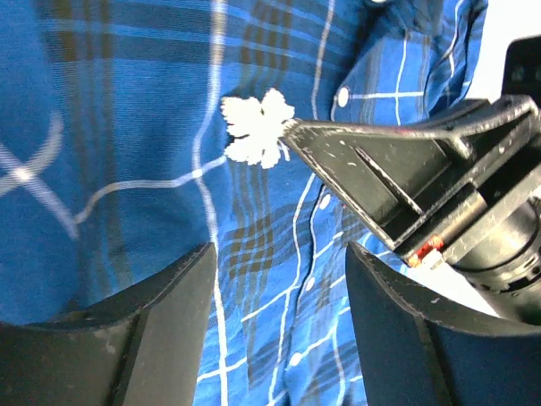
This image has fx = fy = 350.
Input: Let me know the depth of the point at (412, 306). Measure in millimeters. Answer in JSON.
Output: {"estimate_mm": 78}
Input: If I'm looking through this camera, how far away is the point at (142, 11) in millimeters? Answer in JSON.
Output: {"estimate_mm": 116}
Input: Pick the farther one: the point at (403, 102) or the point at (512, 86). Answer in JSON.
Output: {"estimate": "point at (403, 102)"}
Input: The point at (29, 50) and the point at (329, 181): which is further from the camera? Answer in JSON.
Output: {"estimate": "point at (329, 181)"}
Input: I'd like the distance from the camera to the point at (513, 267). Measure in millimeters. Answer in JSON.
Output: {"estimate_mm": 190}
